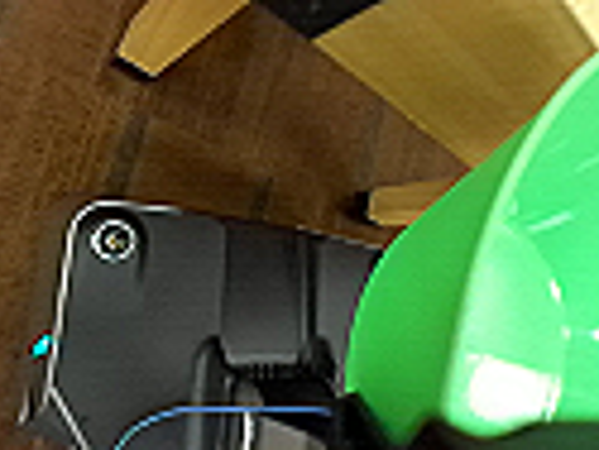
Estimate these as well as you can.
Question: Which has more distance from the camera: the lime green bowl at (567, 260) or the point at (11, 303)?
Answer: the point at (11, 303)

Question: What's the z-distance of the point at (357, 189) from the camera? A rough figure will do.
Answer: 121 cm

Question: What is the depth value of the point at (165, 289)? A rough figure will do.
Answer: 62 cm

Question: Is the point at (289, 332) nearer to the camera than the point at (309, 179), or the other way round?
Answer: the point at (289, 332)

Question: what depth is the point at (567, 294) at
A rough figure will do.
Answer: 19 cm

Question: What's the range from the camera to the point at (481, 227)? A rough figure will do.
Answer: 10 cm

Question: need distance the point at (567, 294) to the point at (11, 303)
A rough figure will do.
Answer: 86 cm

